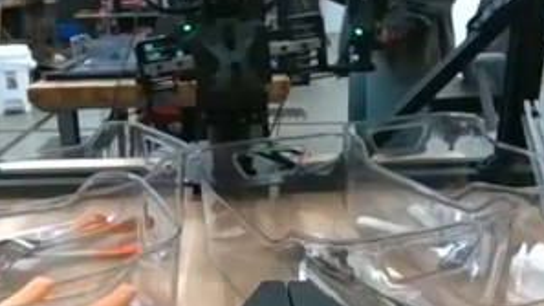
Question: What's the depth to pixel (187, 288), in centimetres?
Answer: The camera is 50.7 centimetres from pixel (187, 288).

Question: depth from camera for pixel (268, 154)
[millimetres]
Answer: About 754 millimetres from the camera.

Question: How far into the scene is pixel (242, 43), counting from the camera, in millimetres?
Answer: Approximately 568 millimetres.

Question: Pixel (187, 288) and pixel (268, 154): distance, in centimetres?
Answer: Looks like 28.0 centimetres.

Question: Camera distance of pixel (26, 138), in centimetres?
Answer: About 422.5 centimetres from the camera.

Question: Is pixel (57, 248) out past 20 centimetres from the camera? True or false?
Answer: True

